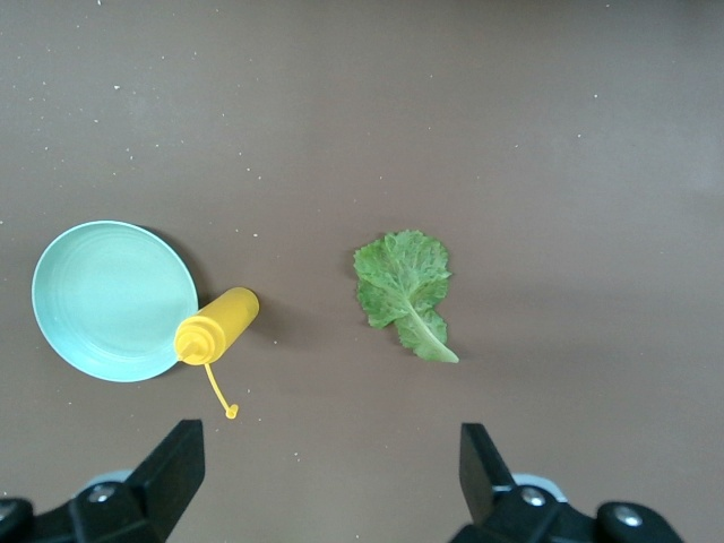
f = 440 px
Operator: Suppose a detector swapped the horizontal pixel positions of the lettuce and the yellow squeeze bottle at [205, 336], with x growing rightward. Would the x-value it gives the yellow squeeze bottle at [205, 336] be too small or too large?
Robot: too large
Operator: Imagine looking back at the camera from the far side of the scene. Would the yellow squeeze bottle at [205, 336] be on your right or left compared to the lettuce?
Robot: right
